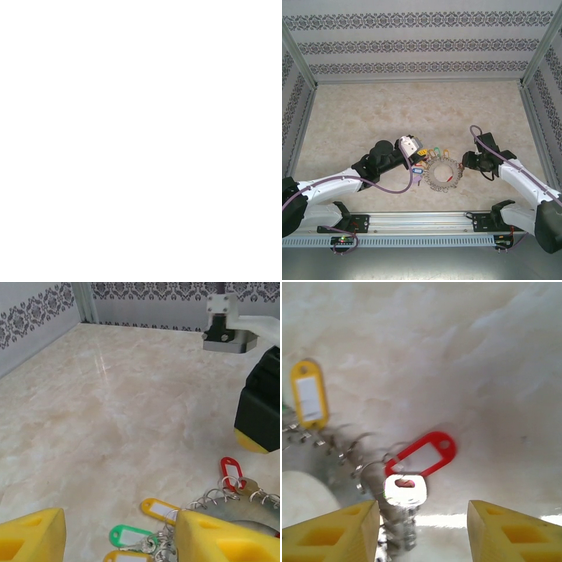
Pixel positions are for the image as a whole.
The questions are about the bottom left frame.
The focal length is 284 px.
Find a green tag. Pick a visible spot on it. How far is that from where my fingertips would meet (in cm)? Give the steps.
Where the fingertips would meet: at (120, 523), depth ≈ 9.4 cm
Green tag: at (128, 535), depth ≈ 28.8 cm
Ahead = object depth - fingertip depth = 28.8 - 9.4 = 19.4 cm
Right of the fingertips ≈ 1.0 cm
Down from the fingertips ≈ 8.4 cm
Total distance = sqrt(ahead^2 + right^2 + down^2) = sqrt(19.4^2 + 1.0^2 + 8.4^2) = 21.2 cm
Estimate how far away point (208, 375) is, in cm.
47.5
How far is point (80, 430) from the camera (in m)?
0.43
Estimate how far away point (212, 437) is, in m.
0.37
